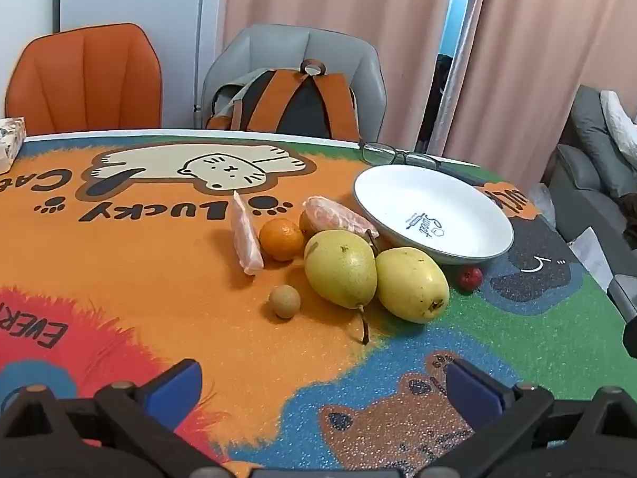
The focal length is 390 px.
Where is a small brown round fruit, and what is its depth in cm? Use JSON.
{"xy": [284, 301], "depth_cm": 32.4}
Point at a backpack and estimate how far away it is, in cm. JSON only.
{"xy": [287, 103], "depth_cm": 84.6}
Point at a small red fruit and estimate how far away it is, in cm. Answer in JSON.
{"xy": [470, 279], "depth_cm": 39.1}
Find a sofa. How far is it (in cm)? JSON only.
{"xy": [599, 206], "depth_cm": 161.9}
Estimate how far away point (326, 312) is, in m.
0.348
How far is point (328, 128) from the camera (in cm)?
84.8
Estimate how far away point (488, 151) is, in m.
1.862
